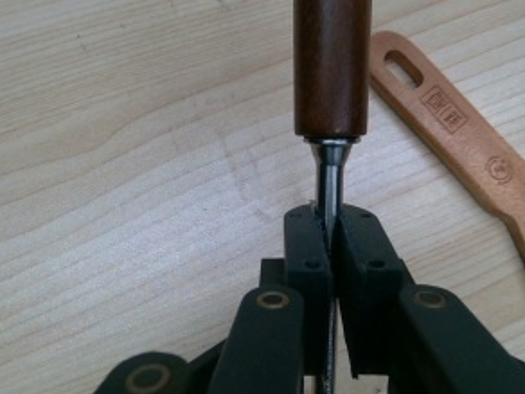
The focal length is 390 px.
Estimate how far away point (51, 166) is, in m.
0.160
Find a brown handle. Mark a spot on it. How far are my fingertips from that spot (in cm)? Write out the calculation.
Where the fingertips would meet: at (319, 242), depth ≈ 11.4 cm
Brown handle: at (331, 22), depth ≈ 8.2 cm
Forward = object depth − fingertip depth = 8.2 − 11.4 = -3.2 cm
Right of the fingertips ≈ 0.0 cm
Down from the fingertips ≈ -4.8 cm
Straight-line distance = √(forward² + right² + down²) = √((-3.2)² + 0.0² + (-4.8)²) = 5.8 cm
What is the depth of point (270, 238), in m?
0.160
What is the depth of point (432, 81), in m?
0.164
